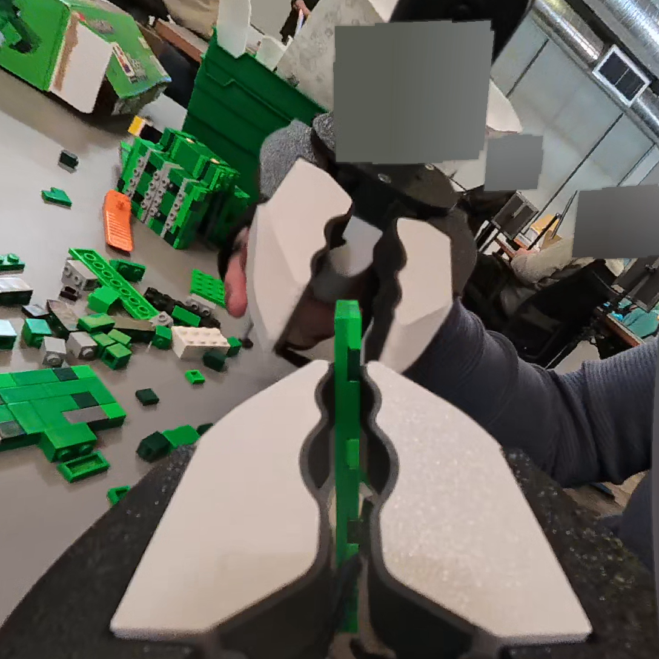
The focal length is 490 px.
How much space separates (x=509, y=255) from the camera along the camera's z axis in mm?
3814

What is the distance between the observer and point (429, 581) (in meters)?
0.065

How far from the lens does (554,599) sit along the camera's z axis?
0.201 feet

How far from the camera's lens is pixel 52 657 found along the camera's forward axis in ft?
0.184

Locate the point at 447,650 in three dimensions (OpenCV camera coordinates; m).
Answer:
(0.017, 0.045, 0.061)

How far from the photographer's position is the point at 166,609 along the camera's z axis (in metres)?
0.062

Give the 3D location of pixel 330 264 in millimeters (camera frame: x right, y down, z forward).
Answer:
(1, -27, 226)

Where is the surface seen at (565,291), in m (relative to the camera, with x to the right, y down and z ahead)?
(1.190, -0.173, 2.455)

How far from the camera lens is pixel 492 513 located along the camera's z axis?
0.250ft

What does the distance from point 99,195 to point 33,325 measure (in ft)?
0.642

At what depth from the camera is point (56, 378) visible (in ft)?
0.671

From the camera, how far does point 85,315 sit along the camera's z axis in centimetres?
26.1

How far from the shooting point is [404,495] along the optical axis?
8.0 centimetres
